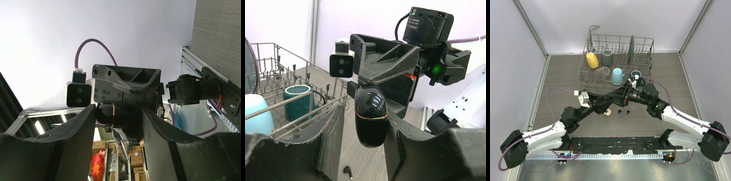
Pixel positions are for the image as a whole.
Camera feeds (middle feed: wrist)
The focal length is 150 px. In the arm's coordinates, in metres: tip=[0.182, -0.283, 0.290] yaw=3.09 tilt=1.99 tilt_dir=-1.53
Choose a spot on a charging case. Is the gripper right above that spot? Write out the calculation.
Charging case: pixel (371, 115)
Going straight down, the gripper lands at: (362, 109)
Error right in the image ≈ 0.002 m
Error up in the image ≈ -0.043 m
Image right, in the arm's axes = (cos(yaw), sin(yaw)) = (cos(3.09), sin(3.09)) = (-0.999, 0.052)
Image up, in the arm's axes = (-sin(yaw), cos(yaw)) = (-0.052, -0.999)
Move = error right · image right + error up · image up = 0.002 · (-0.999, 0.052) + (-0.043) · (-0.052, -0.999) = (0.000, 0.043) m
Goal = tip + move = (0.182, -0.283) + (0.000, 0.043) = (0.182, -0.240) m
Distance to move = √(0.000² + 0.043²) = 0.043 m
Lined up (within 0.02 m)? 0.043 ≥ 0.02, so no
